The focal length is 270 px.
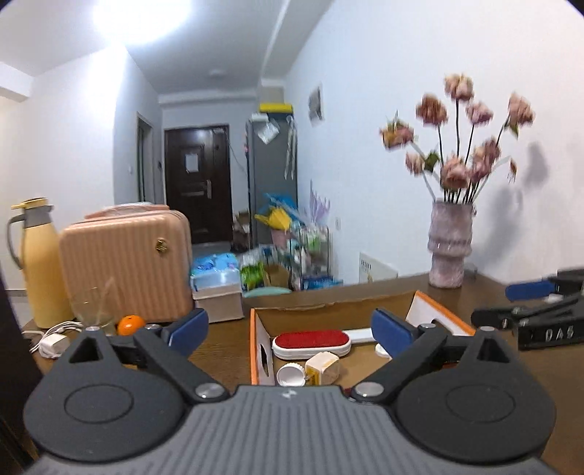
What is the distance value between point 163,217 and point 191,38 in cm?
287.6

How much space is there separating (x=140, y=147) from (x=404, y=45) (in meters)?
3.58

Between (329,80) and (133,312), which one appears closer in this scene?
(133,312)

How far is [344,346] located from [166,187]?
470.2 cm

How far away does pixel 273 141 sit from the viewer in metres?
2.98

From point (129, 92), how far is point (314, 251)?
2.76 metres

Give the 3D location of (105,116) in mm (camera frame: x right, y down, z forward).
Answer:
(-1851, -1273, 2044)

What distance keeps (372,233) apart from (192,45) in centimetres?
284.0

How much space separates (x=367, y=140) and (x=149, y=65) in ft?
9.90

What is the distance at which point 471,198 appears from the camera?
0.62 m

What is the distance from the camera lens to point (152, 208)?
0.53 meters

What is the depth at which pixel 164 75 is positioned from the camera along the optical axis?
3.02 metres

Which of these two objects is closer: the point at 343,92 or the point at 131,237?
the point at 131,237

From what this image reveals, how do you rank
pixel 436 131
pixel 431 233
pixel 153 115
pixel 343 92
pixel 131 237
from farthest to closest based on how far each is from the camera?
pixel 153 115 → pixel 343 92 → pixel 436 131 → pixel 431 233 → pixel 131 237

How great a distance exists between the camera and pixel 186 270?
52.1 centimetres

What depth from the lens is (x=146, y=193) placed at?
3.61 meters

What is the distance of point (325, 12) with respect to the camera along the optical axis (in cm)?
167.6

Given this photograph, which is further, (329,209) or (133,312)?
(329,209)

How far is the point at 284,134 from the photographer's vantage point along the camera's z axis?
2989 millimetres

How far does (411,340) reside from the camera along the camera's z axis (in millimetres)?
100

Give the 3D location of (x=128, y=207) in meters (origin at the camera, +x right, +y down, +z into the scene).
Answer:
(-0.361, -0.079, 0.526)

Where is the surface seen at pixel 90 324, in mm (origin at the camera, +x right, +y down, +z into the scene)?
(-397, 161, 415)

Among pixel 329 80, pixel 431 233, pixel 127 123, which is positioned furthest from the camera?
pixel 127 123
